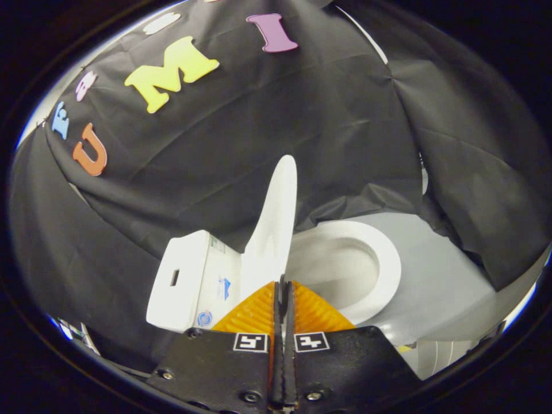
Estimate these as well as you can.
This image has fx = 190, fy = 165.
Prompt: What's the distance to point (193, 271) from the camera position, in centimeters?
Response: ~43.1 cm

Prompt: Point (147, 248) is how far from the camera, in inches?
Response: ~43.3 in

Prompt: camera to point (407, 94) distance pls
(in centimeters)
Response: ~44.4 cm

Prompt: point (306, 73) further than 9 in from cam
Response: yes

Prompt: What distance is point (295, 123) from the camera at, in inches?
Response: ~29.6 in

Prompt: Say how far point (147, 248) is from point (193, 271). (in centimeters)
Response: ~100.7 cm

